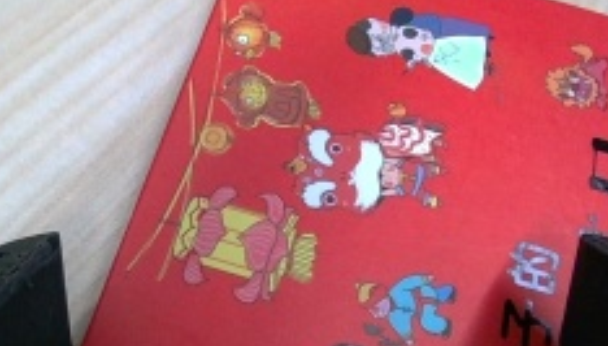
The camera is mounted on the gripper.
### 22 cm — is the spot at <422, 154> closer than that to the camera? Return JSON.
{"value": true}

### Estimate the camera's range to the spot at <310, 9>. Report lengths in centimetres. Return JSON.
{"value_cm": 11.4}

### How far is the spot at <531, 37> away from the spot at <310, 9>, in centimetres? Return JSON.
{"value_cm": 4.4}

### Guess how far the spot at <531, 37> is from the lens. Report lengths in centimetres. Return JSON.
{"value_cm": 11.7}

